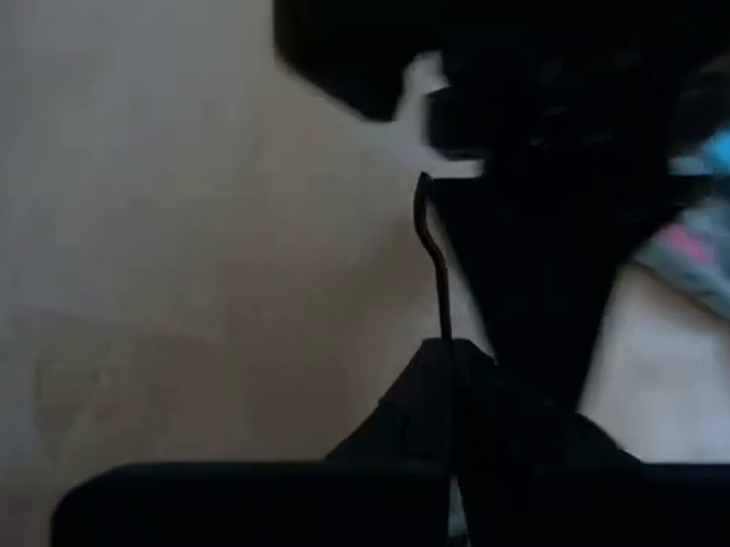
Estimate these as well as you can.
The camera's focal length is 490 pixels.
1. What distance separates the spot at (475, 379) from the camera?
About 8.1 centimetres.
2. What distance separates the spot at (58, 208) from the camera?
About 12.4 centimetres.
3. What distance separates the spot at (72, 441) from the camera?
About 10.7 centimetres.
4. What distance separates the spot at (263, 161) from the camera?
About 16.6 centimetres.
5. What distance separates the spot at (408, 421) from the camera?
About 6.7 centimetres.
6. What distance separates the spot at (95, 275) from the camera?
About 12.3 centimetres.
